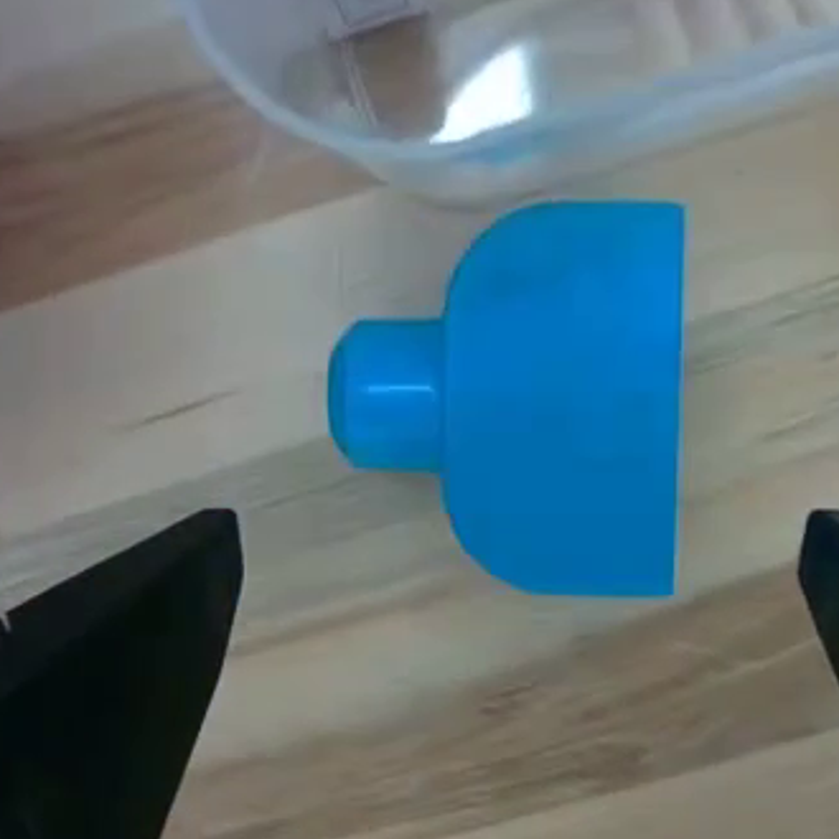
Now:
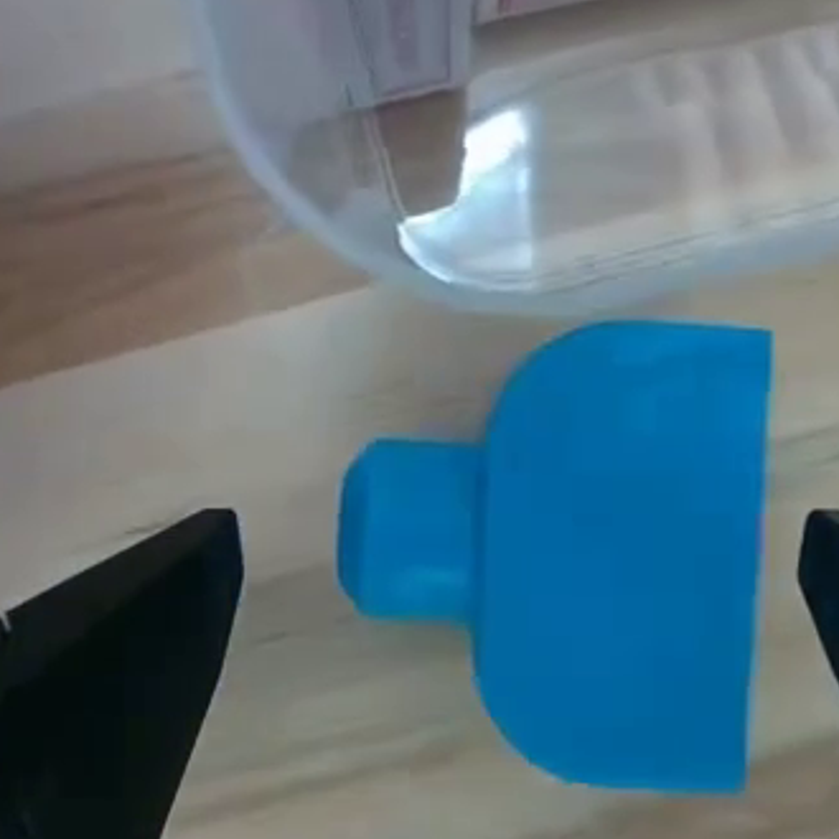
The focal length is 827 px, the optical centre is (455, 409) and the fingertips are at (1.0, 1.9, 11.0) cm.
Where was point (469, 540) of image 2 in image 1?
[435, 399]
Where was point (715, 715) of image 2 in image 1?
[642, 532]
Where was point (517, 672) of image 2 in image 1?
[478, 500]
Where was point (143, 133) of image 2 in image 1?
[146, 73]
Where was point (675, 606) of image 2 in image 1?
[607, 441]
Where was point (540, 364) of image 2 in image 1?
[486, 244]
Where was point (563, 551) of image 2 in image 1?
[512, 401]
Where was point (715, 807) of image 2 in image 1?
[668, 636]
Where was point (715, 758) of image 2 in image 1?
[643, 568]
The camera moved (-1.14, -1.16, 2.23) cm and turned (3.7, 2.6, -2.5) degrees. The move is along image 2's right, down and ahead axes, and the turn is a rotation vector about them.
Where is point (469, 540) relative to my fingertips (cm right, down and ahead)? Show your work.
In image 1: (435, 399)
Lens distortion: small
Corrected for the turn = (435, 399) rotated by (-3.7, -2.6, 2.5) degrees = (397, 451)
Shift in y = 451 − 540 = -89 px
Pixels from centre = 451 − 409 = 42 px
Depth = (focal length × move down − pixels from centre × move ahead) ÷ shift = (827 × (-1.16) − 42 × 2.23) ÷ (-89) = (-959.32 − 93.66) ÷ (-89) = -1052.98 ÷ (-89) = 11.8 cm
Right of the camera = (x − centre x) × depth ÷ focal length = (469 − 455) × 11.8 ÷ 827 = 0.2 cm
Down from the camera = (y − centre y) × depth ÷ focal length = (540 − 409) × 11.8 ÷ 827 = 1.9 cm
Offset = (right, down, depth) − fingertips = (0.2, 1.9, 11.8) − (1.0, 1.9, 11.0) = (-0.8, 0.0, 0.8) cm
Is that point where the fingertips would close? maybe
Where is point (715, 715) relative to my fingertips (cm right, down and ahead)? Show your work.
In image 1: (642, 532)
Lens distortion: small
Corrected for the turn = (642, 532) rotated by (-3.7, -2.6, 2.5) degrees = (598, 593)
Shift in y = 593 − 715 = -122 px
Pixels from centre = 593 − 409 = 184 px
Depth = (focal length × move down − pixels from centre × move ahead) ÷ shift = (827 × (-1.16) − 184 × 2.23) ÷ (-122) = (-959.32 − 410.32) ÷ (-122) = -1369.64 ÷ (-122) = 11.2 cm
Right of the camera = (x − centre x) × depth ÷ focal length = (715 − 455) × 11.2 ÷ 827 = 3.5 cm
Down from the camera = (y − centre y) × depth ÷ focal length = (715 − 409) × 11.2 ÷ 827 = 4.1 cm
Offset = (right, down, depth) − fingertips = (3.5, 4.1, 11.2) − (1.0, 1.9, 11.0) = (2.5, 2.2, 0.2) cm
Is that point where the fingertips would close? no
